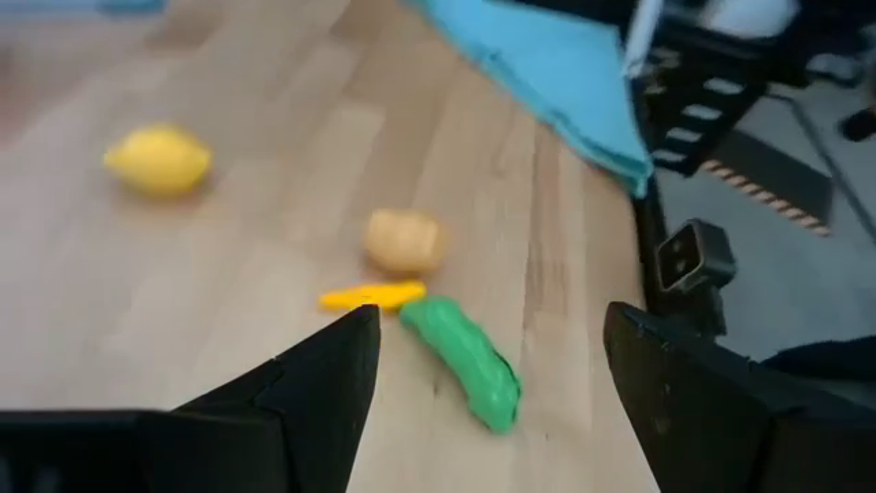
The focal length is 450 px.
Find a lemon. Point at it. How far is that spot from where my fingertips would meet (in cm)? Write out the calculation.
Where the fingertips would meet: pixel (483, 328), depth ≈ 11.0 cm
Lemon: pixel (159, 159), depth ≈ 27.9 cm
Forward = object depth - fingertip depth = 27.9 - 11.0 = 16.9 cm
Right of the fingertips ≈ -19.0 cm
Down from the fingertips ≈ -7.7 cm
Straight-line distance = sqrt(forward^2 + right^2 + down^2) = sqrt(16.9^2 + (-19.0)^2 + (-7.7)^2) = 26.6 cm
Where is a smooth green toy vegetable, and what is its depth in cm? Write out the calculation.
Pixel: (433, 315)
Opposite edges: (421, 299), (515, 420)
Apparent size = sqrt((515 - 421)^2 + (420 - 299)^2) = 153 px
Physical size ≈ 8.7 cm
Depth = focal length * physical size / apparent size = 450 * 8.7 / 153 = 25.6 cm
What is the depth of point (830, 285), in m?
1.725
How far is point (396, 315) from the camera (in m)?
0.283
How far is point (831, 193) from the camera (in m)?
2.125
